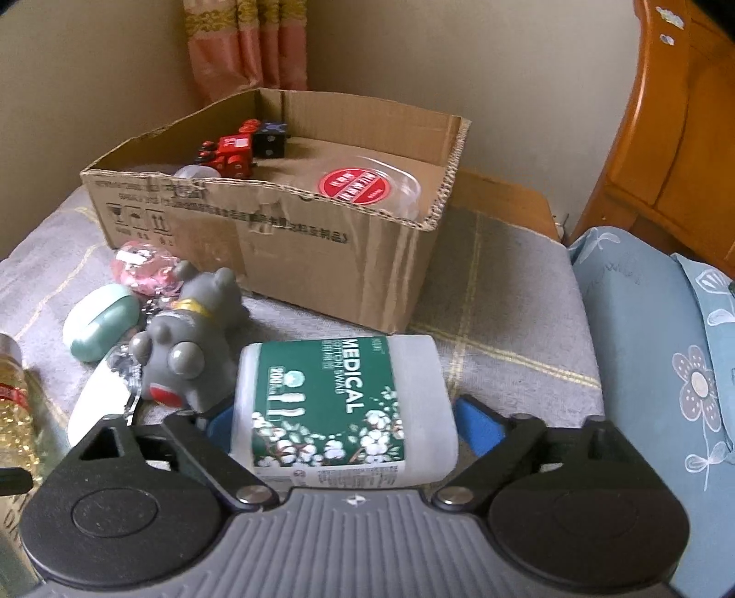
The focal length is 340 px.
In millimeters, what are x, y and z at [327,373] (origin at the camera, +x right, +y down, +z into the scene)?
(-11, 23, 132)

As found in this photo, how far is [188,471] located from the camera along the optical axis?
0.07 meters

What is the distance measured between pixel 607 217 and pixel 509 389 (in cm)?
60.0

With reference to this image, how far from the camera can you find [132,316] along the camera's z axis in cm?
17.8

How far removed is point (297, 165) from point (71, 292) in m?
0.24

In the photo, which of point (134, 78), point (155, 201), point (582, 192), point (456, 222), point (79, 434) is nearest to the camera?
point (79, 434)

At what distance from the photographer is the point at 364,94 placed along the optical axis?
0.76 meters

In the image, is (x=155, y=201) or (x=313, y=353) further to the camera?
(x=155, y=201)

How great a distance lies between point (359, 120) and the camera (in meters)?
0.33

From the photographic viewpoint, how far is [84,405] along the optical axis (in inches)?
5.45

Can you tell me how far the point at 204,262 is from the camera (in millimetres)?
200

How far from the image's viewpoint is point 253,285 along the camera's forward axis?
20.0 cm

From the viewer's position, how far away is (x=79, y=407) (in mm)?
137

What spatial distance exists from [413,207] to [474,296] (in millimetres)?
77

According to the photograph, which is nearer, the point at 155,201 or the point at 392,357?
the point at 392,357

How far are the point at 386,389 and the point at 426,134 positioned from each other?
0.30 meters

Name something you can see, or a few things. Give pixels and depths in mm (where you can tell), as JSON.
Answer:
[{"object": "open cardboard box", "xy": [294, 244], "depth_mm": 166}, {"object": "red lid", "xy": [363, 186], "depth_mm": 201}, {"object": "wooden headboard", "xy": [666, 138]}, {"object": "black cube", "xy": [271, 140], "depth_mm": 302}, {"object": "red toy vehicle", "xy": [232, 152], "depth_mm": 253}, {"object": "blue floral pillow", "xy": [666, 368]}]

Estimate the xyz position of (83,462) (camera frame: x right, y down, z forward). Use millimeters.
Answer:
(-59, 32, 51)
